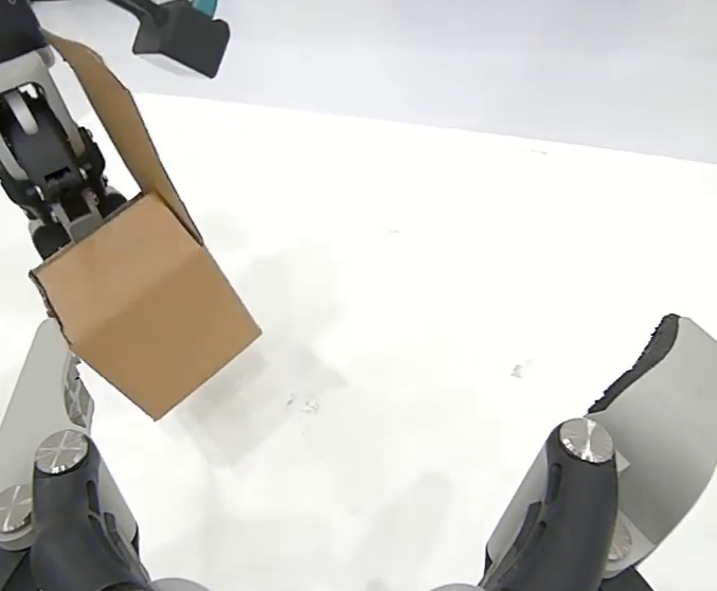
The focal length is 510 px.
Along the camera's viewing axis, the spot at pixel (369, 93) is 1896 mm out.
The spot at pixel (256, 117) and the spot at pixel (652, 439) differ in depth, and the closer of them is the spot at pixel (652, 439).
The spot at pixel (681, 482) sits 86 mm from the camera.
Of the spot at pixel (215, 317) and the spot at pixel (498, 157), the one sitting further away is the spot at pixel (498, 157).
The distance from the camera to the spot at pixel (583, 308) is 341 mm.
The distance of the spot at pixel (681, 482) from the spot at pixel (652, 439) is about 8 mm.
From the spot at pixel (369, 93) to the spot at pixel (256, 117) it is 1409 mm.
The real-world distance between the spot at pixel (498, 157) and the spot at pixel (583, 308) is approximately 179 mm.
